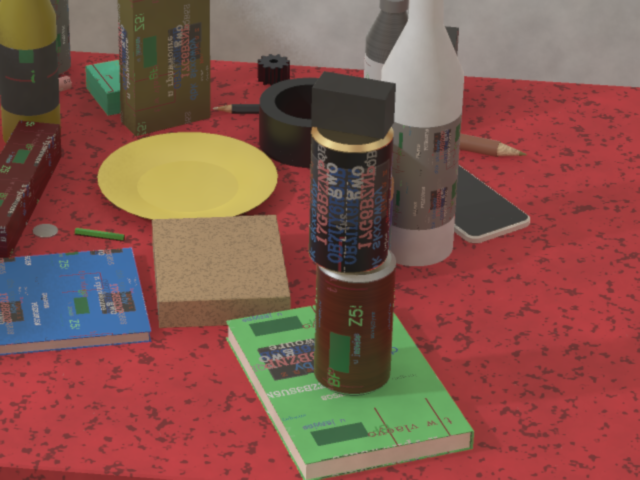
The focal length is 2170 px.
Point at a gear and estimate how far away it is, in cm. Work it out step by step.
Pixel: (273, 69)
Edges: (257, 70), (289, 70)
Apparent span = 289 − 257 = 32 px
Actual span ≈ 3.5 cm
Depth = focal length × actual span / apparent span = 2170 × 3.5 / 32 = 237.3 cm
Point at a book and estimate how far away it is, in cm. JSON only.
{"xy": [339, 420], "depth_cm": 181.2}
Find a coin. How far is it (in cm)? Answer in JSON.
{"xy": [45, 231], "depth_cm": 208.7}
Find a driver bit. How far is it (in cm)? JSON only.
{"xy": [99, 234], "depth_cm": 208.0}
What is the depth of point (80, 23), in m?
2.703
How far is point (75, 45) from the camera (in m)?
2.720
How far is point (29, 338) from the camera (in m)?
1.916
